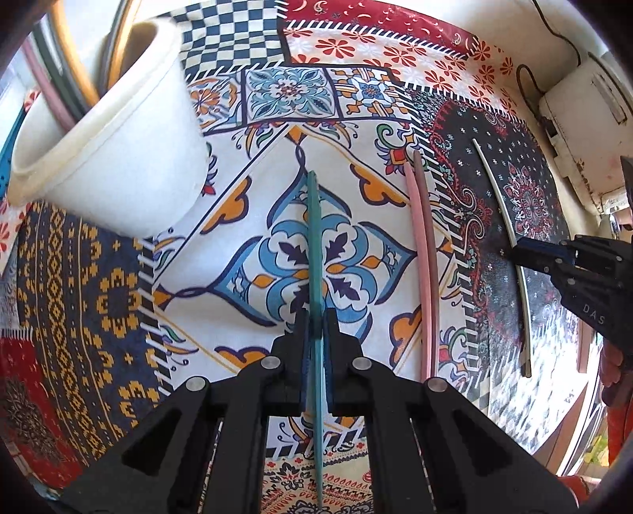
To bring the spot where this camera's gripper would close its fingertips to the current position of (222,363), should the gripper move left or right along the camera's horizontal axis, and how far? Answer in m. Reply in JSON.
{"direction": "left", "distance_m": 0.051}

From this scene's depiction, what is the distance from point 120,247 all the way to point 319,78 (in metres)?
0.193

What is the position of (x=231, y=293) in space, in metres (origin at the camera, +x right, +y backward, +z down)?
(-0.046, -0.125, 0.021)

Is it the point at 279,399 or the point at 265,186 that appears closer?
the point at 279,399

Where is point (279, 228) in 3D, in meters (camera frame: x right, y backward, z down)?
(-0.021, -0.135, -0.015)

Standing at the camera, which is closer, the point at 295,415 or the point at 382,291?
the point at 295,415

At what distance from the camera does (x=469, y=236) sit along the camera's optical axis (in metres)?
0.157

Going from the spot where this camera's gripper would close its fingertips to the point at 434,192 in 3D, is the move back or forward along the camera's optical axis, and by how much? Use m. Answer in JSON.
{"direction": "forward", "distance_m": 0.028}

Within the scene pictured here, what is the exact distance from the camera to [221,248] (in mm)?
128

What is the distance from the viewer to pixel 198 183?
0.123m

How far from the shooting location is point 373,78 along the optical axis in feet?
0.564

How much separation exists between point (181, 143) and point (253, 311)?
0.093m

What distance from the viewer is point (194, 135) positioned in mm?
102

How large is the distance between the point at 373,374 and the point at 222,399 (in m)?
0.049

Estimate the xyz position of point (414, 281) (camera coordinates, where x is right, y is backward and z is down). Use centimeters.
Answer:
(6.1, -14.3, 1.7)

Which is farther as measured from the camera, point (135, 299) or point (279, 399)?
point (135, 299)

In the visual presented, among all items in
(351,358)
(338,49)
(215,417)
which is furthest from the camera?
(338,49)

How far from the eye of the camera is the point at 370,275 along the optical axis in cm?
13.9

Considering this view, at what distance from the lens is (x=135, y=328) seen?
110mm

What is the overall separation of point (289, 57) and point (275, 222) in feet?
0.520

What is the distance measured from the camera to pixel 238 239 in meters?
0.130

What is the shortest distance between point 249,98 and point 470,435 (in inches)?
8.55

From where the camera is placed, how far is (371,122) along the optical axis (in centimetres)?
15.8

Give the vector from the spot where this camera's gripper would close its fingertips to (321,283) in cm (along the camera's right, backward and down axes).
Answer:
(0.3, -0.1, -1.9)

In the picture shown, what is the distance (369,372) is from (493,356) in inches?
5.96

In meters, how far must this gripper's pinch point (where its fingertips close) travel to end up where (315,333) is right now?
0.009

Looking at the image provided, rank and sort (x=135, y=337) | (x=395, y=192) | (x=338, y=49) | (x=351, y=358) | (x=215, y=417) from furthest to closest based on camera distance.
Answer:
(x=338, y=49), (x=395, y=192), (x=135, y=337), (x=351, y=358), (x=215, y=417)
